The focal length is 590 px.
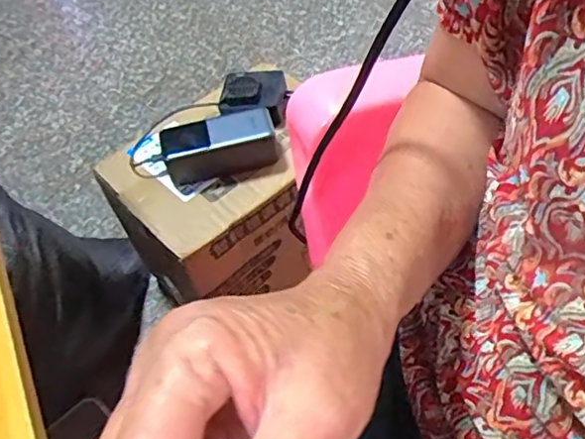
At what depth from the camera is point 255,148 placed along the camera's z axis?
0.707 meters

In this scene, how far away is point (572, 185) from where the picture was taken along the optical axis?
211mm

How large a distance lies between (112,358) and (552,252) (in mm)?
748

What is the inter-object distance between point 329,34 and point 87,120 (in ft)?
1.815

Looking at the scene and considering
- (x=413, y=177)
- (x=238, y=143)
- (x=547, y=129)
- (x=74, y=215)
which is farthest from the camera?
(x=74, y=215)

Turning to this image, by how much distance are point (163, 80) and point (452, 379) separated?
1154mm

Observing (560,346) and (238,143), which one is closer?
(560,346)

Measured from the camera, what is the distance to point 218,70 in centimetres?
130.3

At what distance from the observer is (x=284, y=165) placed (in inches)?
28.05

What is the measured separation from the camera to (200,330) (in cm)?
17.5

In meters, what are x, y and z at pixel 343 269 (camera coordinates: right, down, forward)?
(0.020, 0.019, 0.228)

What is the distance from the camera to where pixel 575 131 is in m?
0.203

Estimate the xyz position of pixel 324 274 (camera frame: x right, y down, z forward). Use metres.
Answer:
(0.013, 0.021, 0.223)

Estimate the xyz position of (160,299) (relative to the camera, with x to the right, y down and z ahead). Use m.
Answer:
(-0.204, 0.125, 0.948)

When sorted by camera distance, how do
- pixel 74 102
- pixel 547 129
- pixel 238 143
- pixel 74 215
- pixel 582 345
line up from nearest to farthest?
pixel 547 129
pixel 582 345
pixel 238 143
pixel 74 215
pixel 74 102

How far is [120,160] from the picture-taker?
78.0 centimetres

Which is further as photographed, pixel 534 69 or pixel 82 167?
pixel 82 167

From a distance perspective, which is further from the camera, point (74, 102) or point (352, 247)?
point (74, 102)

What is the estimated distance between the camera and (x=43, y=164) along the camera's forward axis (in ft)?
3.997

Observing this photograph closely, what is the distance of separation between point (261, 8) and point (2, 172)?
0.680m

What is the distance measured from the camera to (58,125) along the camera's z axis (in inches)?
50.22

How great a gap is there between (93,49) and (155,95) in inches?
10.22
